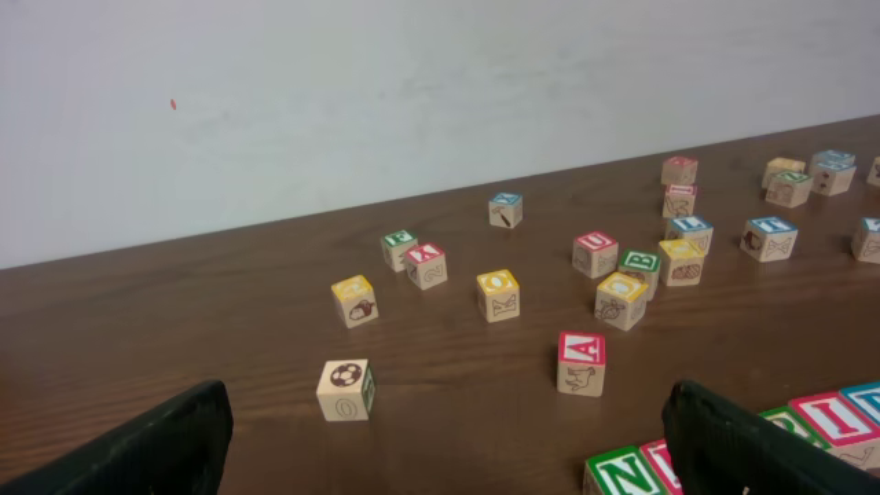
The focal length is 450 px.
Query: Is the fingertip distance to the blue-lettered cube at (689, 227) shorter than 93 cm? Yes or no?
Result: yes
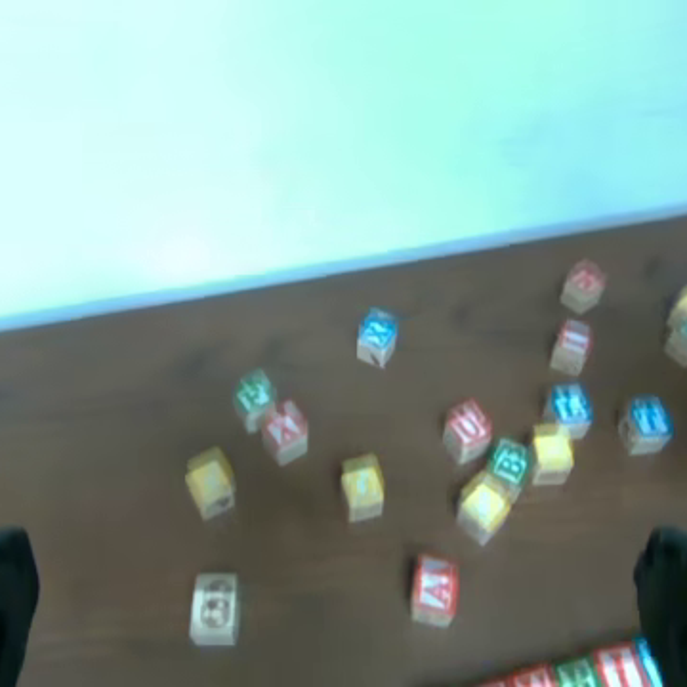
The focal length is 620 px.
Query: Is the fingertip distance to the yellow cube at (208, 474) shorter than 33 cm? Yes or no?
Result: no
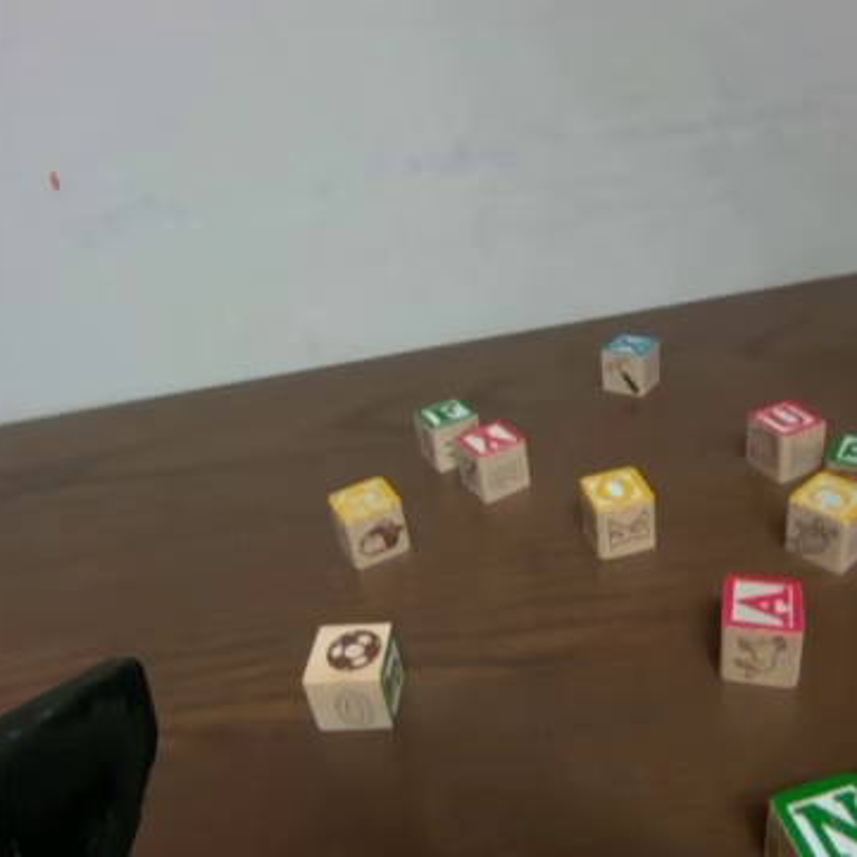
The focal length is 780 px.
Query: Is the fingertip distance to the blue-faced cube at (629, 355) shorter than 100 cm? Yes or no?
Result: yes
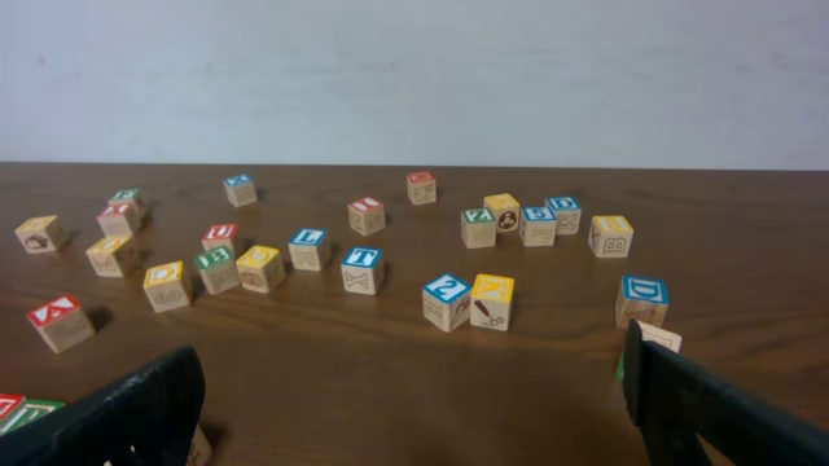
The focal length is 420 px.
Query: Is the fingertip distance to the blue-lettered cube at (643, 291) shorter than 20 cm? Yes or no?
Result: no
